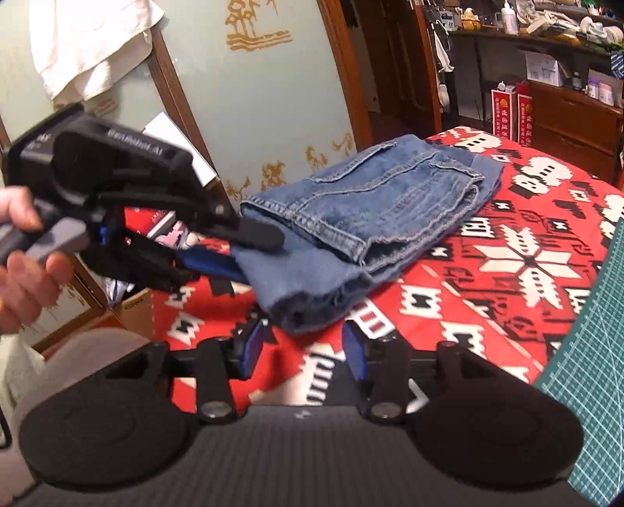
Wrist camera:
Any idea how far pixel (391, 90) is from pixel (227, 251)?
Options: 326.0 cm | 653.1 cm | 230.3 cm | 461.4 cm

230.3 cm

Please determine how far apart pixel (408, 178) and pixel (289, 358) are.
Options: 19.9 cm | 72.5 cm | 138.3 cm | 38.0 cm

19.9 cm

Which one is closer up, pixel (467, 366) or pixel (408, 178)?
Options: pixel (408, 178) | pixel (467, 366)

pixel (467, 366)

If I drew a straight line from pixel (467, 366) to pixel (307, 90), how long would it be?
Options: 40.3 cm | 71.8 cm | 22.7 cm | 127.7 cm

127.7 cm

Which would the camera see as farther away: pixel (289, 358) or pixel (525, 389)?
Options: pixel (525, 389) | pixel (289, 358)

pixel (289, 358)

Guess how far pixel (227, 251) is from the lens.
Options: 21.4 cm | 30.4 cm | 15.1 cm

30.4 cm

